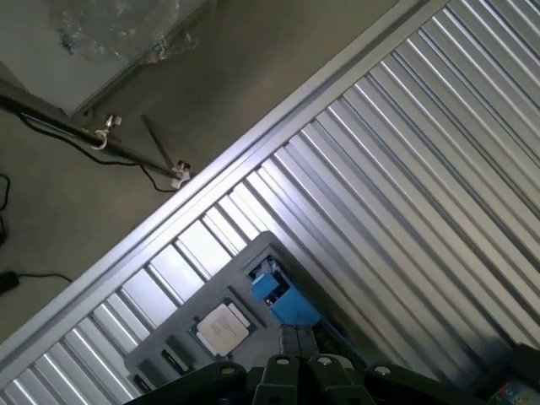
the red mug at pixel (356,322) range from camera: Not in this picture.
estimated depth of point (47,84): 1.089 m.
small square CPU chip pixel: (221,324)
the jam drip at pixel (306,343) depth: No jam drip in this image.
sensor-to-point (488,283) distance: 0.353 m.
